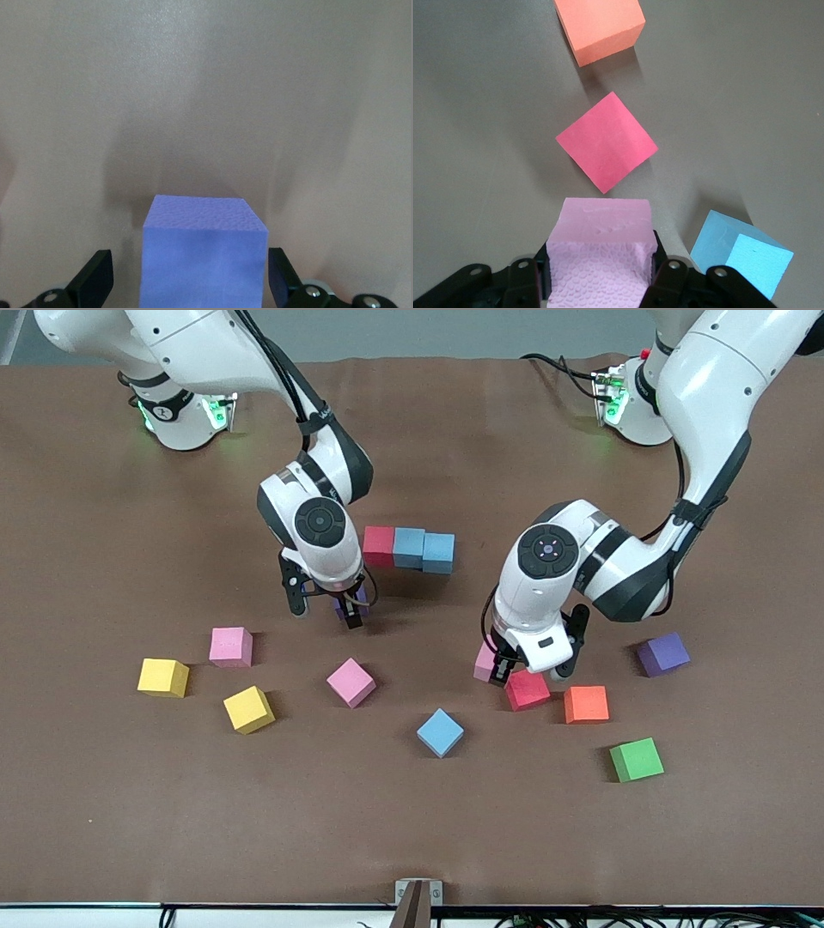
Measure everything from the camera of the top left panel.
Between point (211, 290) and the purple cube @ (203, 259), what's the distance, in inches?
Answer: 0.6 in
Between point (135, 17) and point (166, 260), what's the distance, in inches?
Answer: 5.7 in
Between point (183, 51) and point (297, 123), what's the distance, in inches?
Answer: 3.6 in
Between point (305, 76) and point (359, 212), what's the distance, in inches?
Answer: 4.2 in
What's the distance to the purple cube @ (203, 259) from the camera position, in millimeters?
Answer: 120 mm
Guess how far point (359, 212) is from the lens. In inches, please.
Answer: 7.7 in
